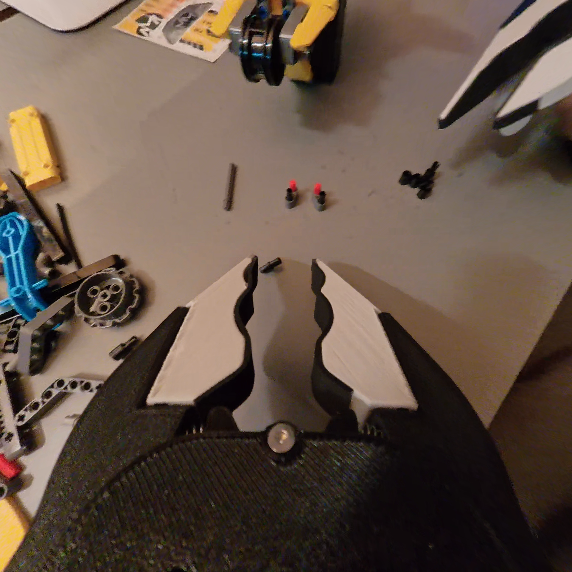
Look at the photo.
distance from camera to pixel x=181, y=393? 2.5 in
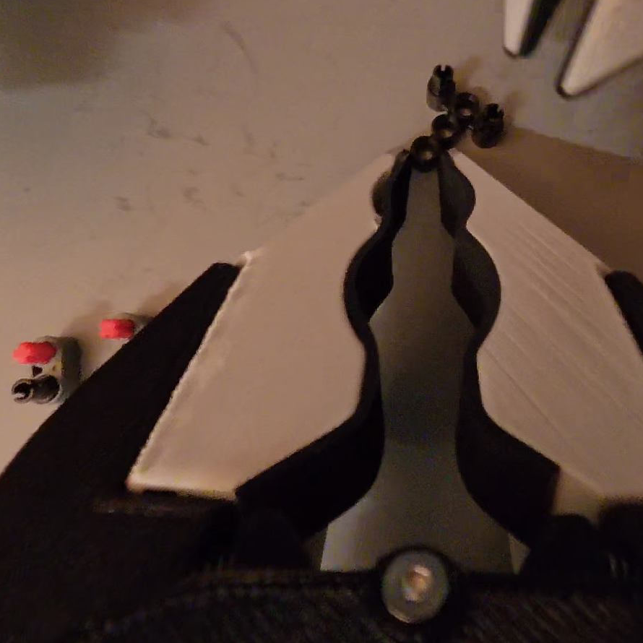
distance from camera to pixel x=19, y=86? 6.5 in
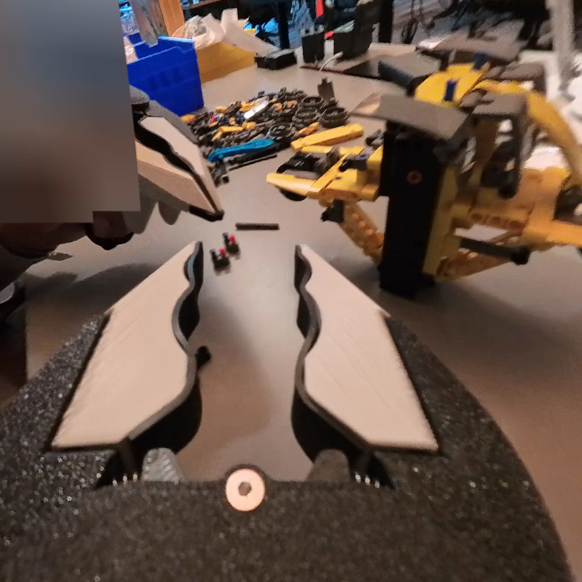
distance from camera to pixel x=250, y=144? 16.8 in
